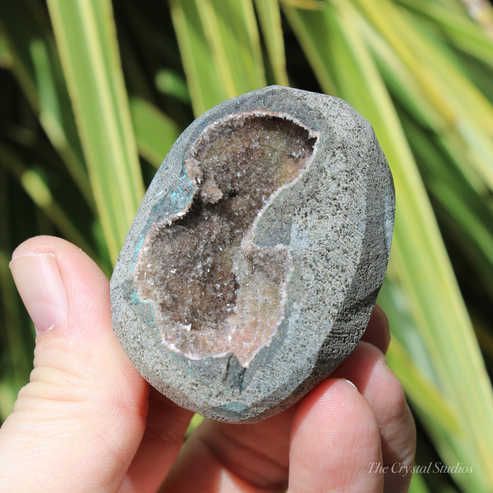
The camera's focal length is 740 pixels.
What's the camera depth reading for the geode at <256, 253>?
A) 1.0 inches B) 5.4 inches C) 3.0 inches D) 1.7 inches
B) 5.4 inches
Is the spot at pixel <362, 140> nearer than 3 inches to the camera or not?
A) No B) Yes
A) No
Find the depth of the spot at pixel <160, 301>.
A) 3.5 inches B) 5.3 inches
B) 5.3 inches
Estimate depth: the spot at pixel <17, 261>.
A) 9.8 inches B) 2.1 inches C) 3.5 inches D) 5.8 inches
D) 5.8 inches
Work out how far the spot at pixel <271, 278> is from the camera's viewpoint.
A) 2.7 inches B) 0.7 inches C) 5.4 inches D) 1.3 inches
C) 5.4 inches
